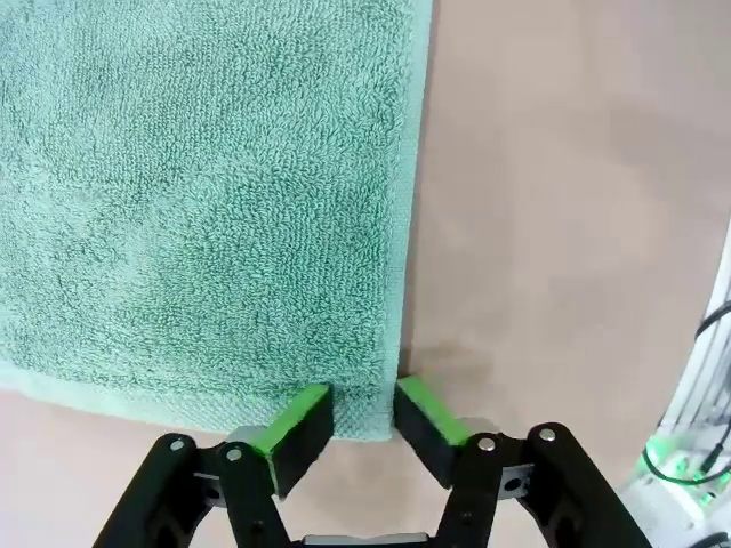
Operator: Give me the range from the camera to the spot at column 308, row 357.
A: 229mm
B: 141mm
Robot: B
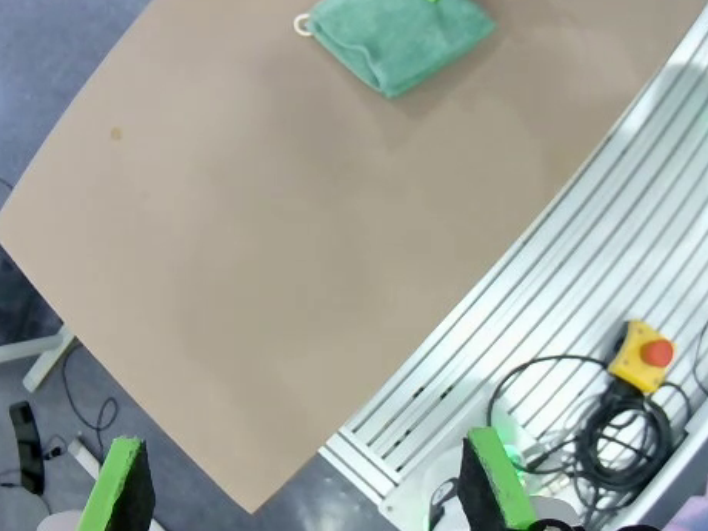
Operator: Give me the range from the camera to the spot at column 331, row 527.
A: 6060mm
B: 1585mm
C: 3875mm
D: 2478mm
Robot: B
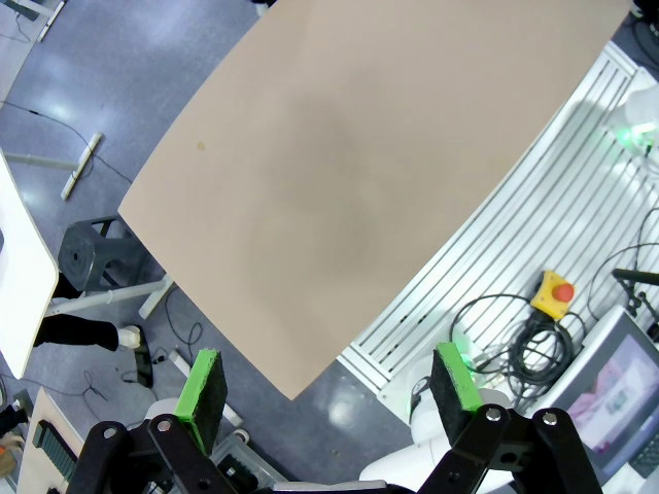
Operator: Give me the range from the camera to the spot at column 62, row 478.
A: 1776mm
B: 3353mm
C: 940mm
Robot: C
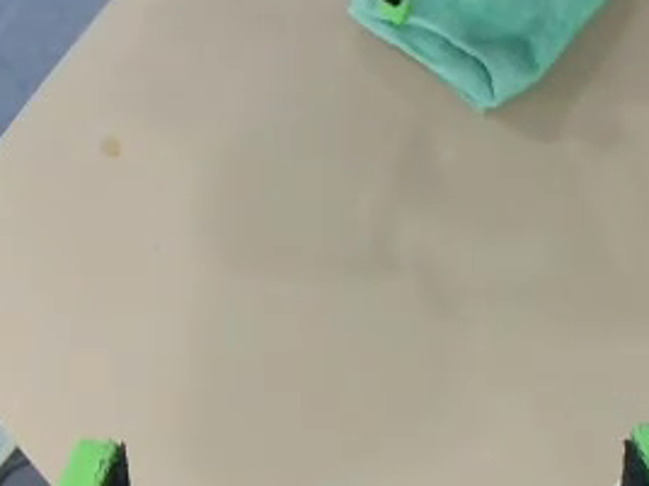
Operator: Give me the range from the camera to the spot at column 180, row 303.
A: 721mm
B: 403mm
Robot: A
